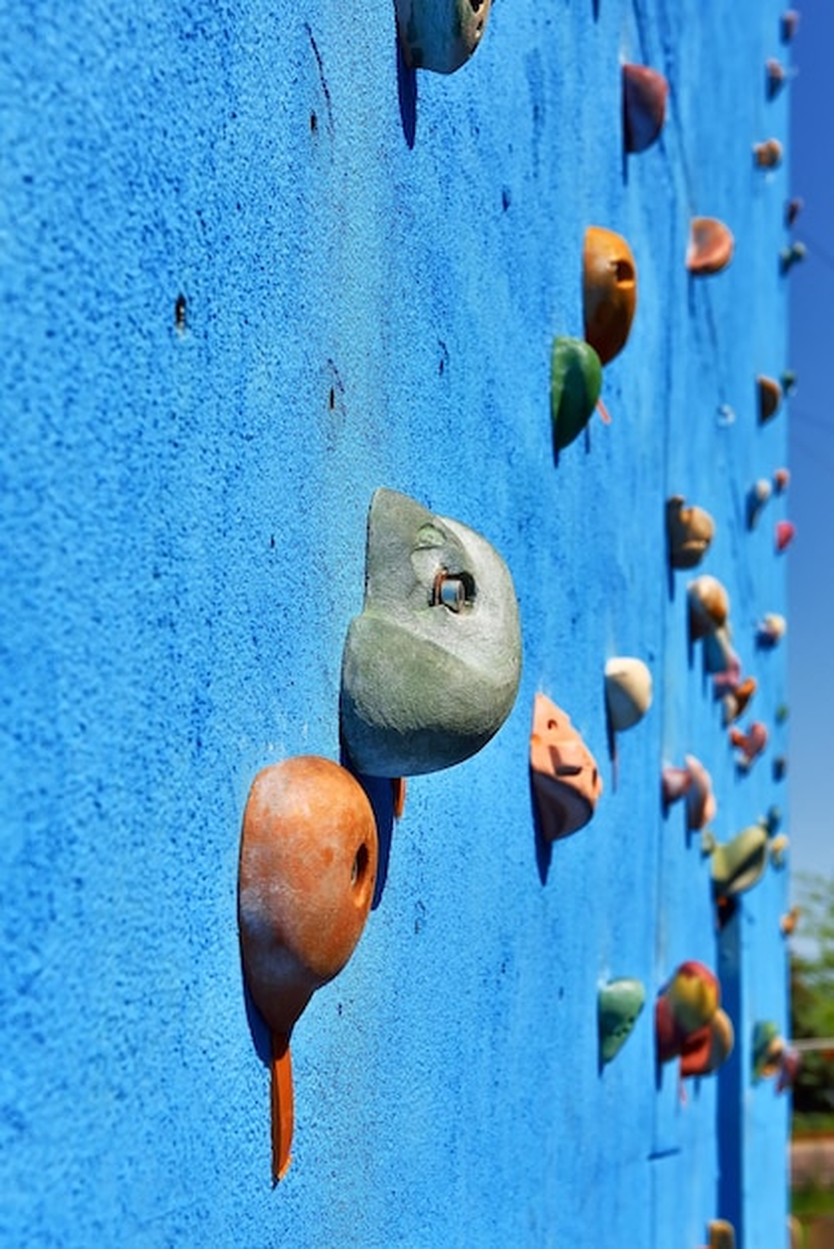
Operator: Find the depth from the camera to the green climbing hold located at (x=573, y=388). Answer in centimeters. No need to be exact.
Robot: 207 cm
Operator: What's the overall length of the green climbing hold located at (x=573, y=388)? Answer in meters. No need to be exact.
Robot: 0.09 m
